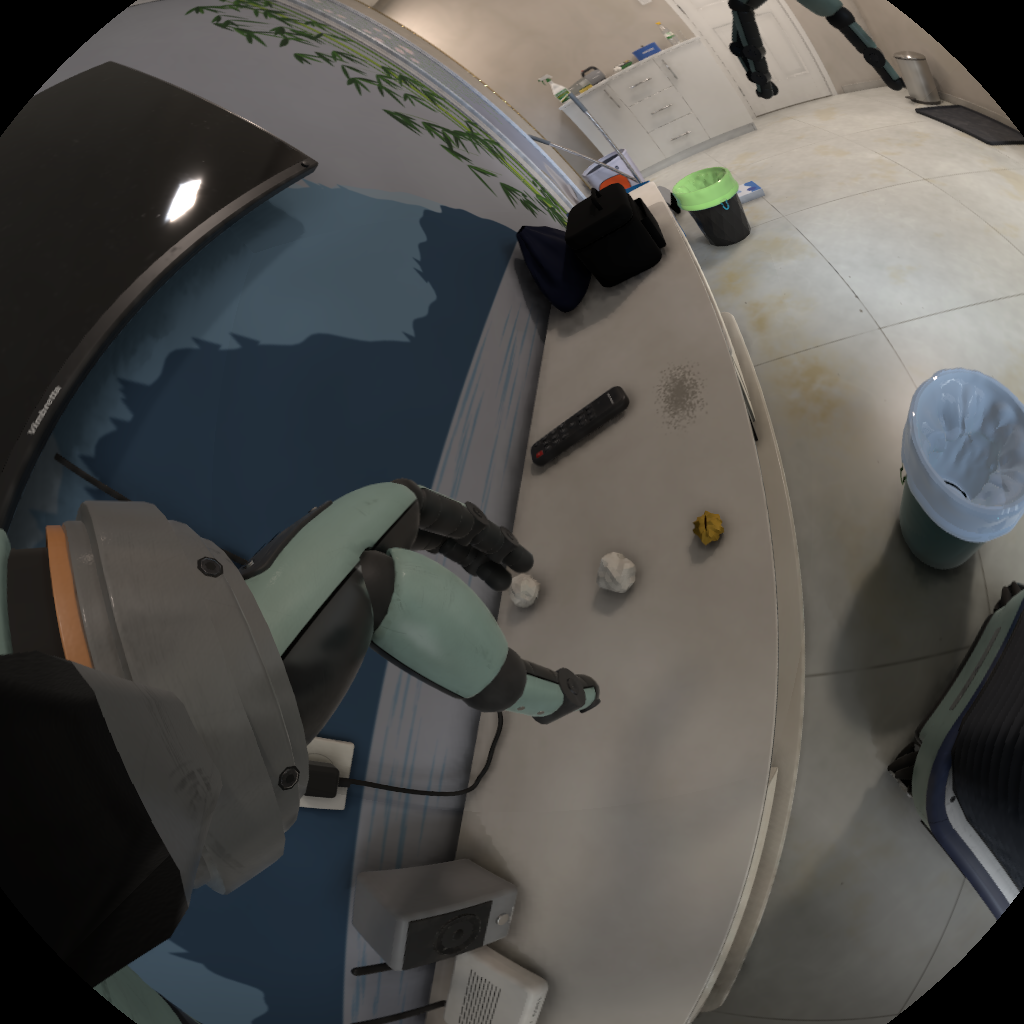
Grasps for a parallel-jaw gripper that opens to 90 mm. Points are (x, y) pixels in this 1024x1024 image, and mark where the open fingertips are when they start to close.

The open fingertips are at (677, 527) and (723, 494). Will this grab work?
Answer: No

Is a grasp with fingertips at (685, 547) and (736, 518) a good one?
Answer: Yes

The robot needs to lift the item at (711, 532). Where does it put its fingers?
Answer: [[691, 546], [731, 516]]

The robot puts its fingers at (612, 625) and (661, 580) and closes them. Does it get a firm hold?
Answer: No

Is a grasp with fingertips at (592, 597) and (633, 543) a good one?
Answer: Yes

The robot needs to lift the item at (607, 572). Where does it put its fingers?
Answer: [[612, 602], [626, 546]]

